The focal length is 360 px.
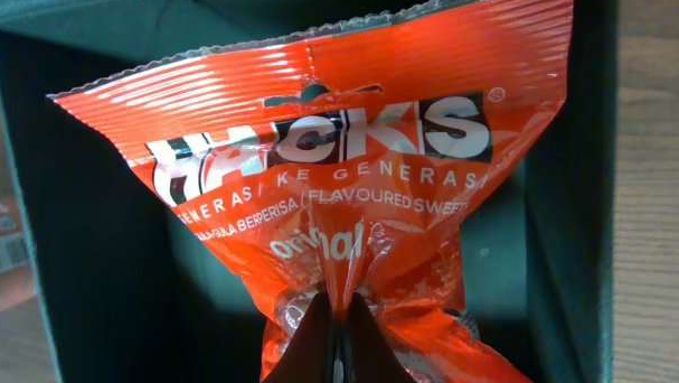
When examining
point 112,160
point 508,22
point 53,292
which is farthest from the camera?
point 112,160

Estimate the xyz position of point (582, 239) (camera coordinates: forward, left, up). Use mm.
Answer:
(110, -74, -14)

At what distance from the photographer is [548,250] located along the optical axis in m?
0.142

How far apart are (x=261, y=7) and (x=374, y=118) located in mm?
72

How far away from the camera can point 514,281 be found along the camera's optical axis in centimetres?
17.5

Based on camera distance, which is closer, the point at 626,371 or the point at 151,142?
the point at 151,142

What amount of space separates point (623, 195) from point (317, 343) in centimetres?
16.4

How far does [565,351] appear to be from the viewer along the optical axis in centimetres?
12.8

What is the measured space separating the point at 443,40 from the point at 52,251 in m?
0.161

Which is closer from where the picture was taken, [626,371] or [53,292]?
[53,292]

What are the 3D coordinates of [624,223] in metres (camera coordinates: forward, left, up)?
(0.163, -0.129, -0.014)

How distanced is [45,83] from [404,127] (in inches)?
5.77

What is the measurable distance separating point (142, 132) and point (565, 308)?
0.473 ft

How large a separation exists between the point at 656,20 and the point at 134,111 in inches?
7.72

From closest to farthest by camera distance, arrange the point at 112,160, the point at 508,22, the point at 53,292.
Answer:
the point at 508,22 → the point at 53,292 → the point at 112,160

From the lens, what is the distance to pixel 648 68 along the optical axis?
0.151 m

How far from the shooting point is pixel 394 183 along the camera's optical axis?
0.083 m

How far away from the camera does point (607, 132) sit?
0.094 metres

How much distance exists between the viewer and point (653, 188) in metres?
0.159

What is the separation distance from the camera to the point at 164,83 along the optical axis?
7.9 centimetres

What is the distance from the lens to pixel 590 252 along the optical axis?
4.12 inches

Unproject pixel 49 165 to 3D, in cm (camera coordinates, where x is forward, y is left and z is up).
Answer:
(14.3, 11.6, 1.1)

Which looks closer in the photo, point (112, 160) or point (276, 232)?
point (276, 232)
